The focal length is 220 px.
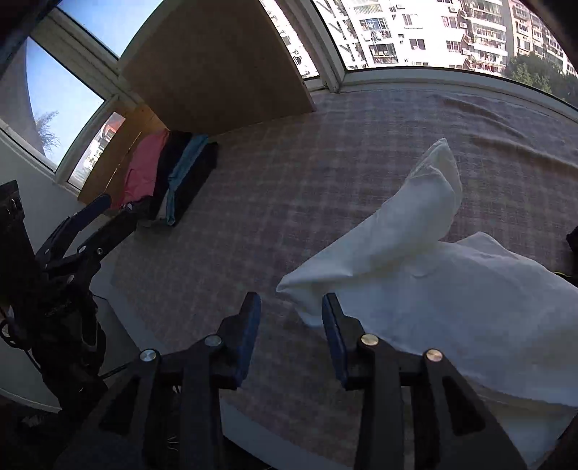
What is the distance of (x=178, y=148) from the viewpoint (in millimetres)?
494

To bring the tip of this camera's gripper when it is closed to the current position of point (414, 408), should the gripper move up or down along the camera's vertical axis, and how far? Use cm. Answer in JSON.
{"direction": "down", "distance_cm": 2.2}

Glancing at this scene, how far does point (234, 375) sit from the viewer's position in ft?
0.204

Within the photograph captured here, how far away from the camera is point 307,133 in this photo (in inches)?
16.73

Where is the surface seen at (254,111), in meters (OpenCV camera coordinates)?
(-0.084, -0.309, 0.466)

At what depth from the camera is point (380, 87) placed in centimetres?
38.4

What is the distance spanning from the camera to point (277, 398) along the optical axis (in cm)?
23.6

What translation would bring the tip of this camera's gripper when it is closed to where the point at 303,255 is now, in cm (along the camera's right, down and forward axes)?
(1.8, -1.6, 18.1)

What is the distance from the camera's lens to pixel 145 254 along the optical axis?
562 millimetres

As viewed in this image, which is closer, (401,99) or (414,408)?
(414,408)

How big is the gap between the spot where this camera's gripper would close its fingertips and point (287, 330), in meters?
0.166

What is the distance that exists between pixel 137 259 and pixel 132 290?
0.107 meters

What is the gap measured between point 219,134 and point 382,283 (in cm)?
59.0

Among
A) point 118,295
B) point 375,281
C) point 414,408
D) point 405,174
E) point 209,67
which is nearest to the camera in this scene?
point 414,408

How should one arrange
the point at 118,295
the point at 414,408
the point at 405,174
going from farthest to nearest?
the point at 118,295, the point at 405,174, the point at 414,408

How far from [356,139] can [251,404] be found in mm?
455

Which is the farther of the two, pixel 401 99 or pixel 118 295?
pixel 118 295

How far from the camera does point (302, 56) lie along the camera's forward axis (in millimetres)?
389

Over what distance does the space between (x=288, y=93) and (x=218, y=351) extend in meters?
0.482

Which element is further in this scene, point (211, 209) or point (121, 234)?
point (211, 209)

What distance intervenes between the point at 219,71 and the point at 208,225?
1.159 feet

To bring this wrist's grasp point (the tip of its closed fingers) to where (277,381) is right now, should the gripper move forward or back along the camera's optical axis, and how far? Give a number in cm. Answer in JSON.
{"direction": "forward", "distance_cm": 11.8}

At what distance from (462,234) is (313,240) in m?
0.204

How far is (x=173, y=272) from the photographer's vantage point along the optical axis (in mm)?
447

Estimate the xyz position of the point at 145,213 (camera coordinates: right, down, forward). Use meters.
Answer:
(-0.335, -0.062, 0.435)

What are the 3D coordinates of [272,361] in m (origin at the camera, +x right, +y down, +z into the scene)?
(-0.022, 0.159, 0.263)

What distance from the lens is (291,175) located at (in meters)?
0.390
